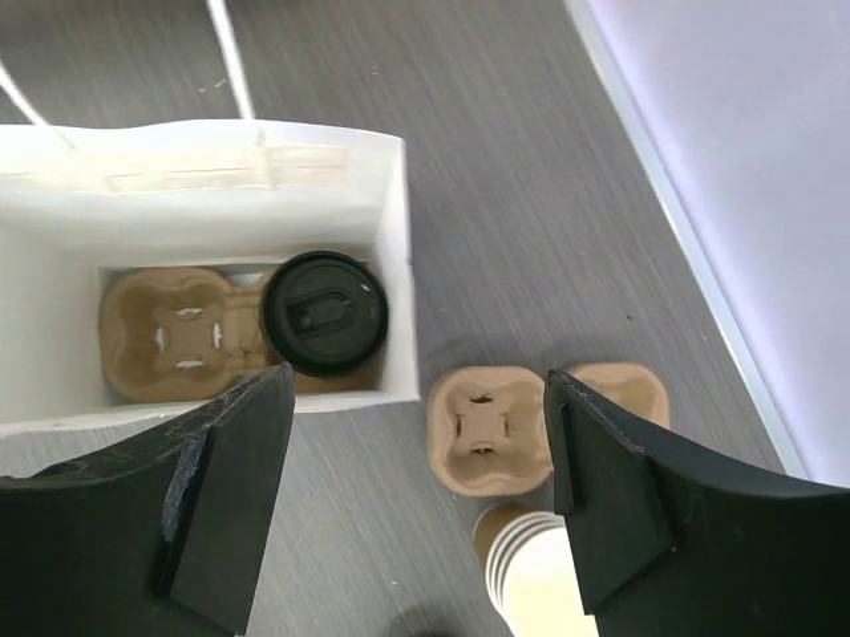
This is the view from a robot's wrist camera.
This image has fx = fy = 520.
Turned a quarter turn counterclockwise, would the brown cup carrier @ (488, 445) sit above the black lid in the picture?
yes
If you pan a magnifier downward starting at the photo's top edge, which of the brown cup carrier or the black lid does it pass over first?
the black lid
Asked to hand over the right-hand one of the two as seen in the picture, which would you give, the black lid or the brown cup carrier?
the brown cup carrier
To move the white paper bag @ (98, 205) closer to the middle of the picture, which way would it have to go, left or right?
right
